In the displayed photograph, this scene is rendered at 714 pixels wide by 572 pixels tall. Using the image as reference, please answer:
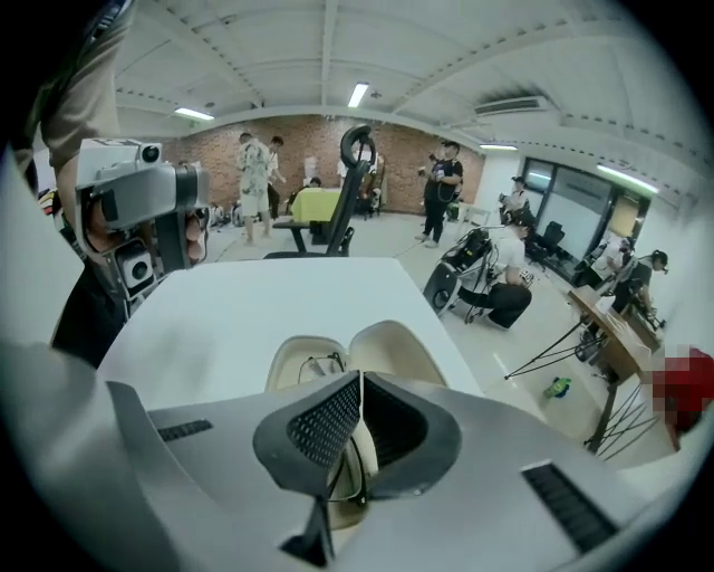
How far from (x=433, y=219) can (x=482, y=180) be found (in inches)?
125.39

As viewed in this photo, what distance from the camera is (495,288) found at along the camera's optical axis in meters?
1.08

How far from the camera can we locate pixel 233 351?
19.5 cm

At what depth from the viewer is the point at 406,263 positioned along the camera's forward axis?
2342 millimetres

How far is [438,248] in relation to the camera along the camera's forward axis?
9.509 feet

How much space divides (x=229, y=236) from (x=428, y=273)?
3.56 metres

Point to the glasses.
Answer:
(320, 361)

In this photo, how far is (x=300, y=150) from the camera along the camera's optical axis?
3465 millimetres

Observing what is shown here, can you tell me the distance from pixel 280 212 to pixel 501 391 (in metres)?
4.83

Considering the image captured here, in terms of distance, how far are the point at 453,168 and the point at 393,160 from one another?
259.8 centimetres

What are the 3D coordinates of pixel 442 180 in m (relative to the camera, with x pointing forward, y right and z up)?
(2.125, 1.216, 1.664)

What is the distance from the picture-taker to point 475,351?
1.18 meters

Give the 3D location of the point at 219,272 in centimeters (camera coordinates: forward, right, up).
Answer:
(33.6, -34.1, 4.7)

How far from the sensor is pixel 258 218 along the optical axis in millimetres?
3260

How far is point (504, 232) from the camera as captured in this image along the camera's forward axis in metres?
0.97

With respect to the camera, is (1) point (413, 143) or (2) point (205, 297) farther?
(1) point (413, 143)

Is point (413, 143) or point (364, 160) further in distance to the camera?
point (413, 143)

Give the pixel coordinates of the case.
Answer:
[292,363]
